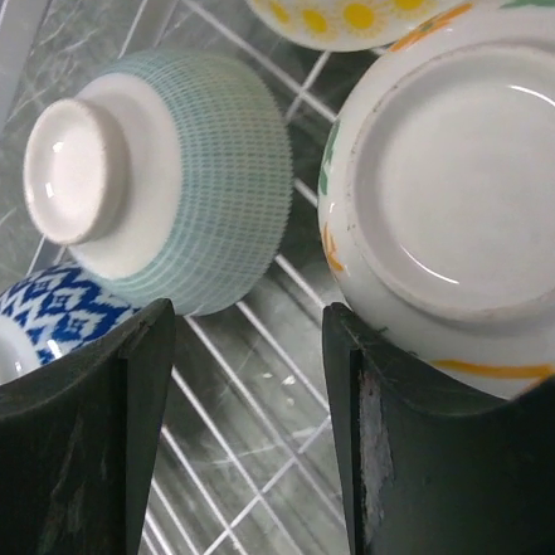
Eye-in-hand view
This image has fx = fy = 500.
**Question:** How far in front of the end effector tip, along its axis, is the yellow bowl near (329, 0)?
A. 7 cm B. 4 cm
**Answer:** A

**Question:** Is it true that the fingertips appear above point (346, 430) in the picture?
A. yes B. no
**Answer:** A

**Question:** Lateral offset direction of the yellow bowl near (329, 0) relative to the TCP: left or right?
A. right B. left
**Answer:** A

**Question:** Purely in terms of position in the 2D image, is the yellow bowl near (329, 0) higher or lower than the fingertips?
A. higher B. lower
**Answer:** A

